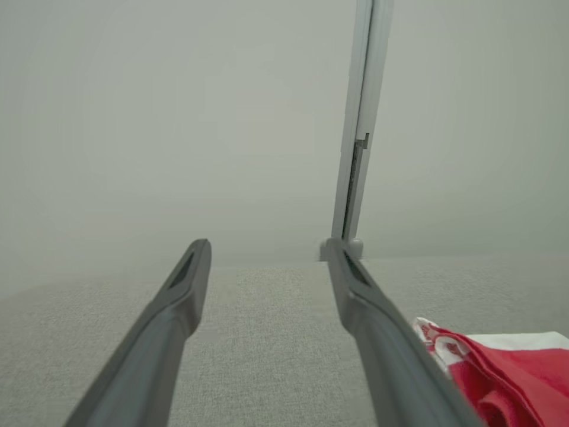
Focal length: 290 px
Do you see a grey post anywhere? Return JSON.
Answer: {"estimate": true}
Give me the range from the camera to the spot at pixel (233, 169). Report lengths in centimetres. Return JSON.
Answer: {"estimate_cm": 66.6}
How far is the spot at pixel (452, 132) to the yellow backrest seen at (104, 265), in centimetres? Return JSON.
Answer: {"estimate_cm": null}
